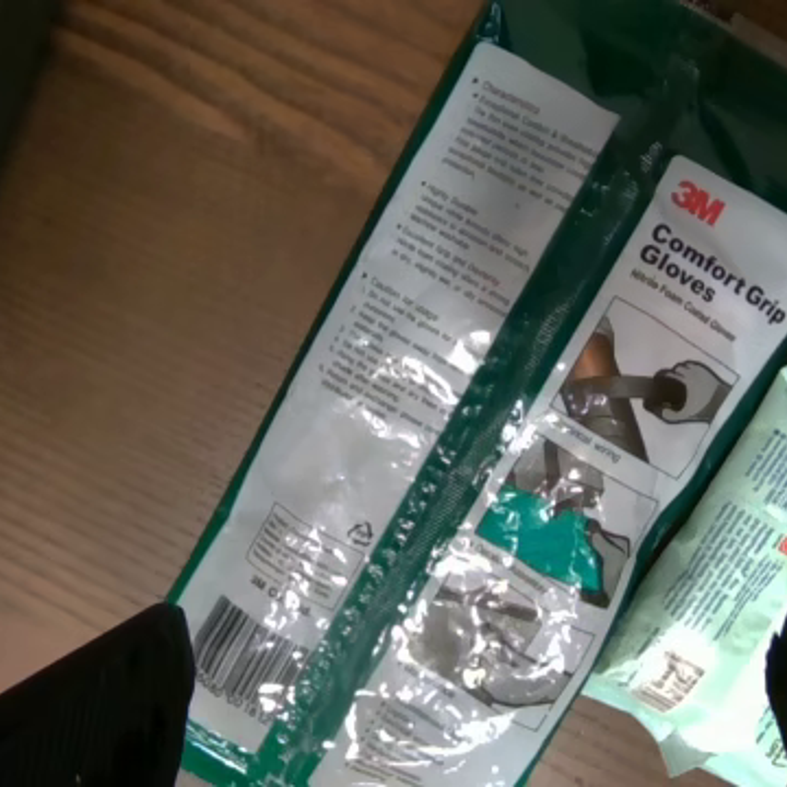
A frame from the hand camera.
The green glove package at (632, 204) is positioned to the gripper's right.
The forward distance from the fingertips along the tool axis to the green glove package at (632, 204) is 14.4 centimetres.
